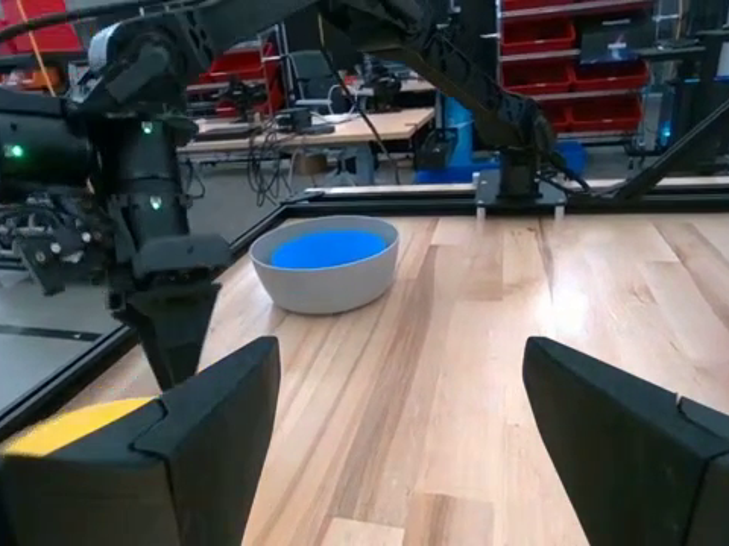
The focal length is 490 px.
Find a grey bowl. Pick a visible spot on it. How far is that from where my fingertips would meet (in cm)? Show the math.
Where the fingertips would meet: pixel (406, 363), depth: about 11.0 cm
Grey bowl: pixel (324, 281), depth: about 46.7 cm
Ahead = object depth - fingertip depth = 46.7 - 11.0 = 35.7 cm
Right of the fingertips: about -4.5 cm
Down from the fingertips: about -1.5 cm
Distance = sqrt(ahead^2 + right^2 + down^2) = sqrt(35.7^2 + (-4.5)^2 + (-1.5)^2) = 36.0 cm
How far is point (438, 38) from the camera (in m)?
0.525
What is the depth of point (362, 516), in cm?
27.6
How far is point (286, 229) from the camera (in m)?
0.583
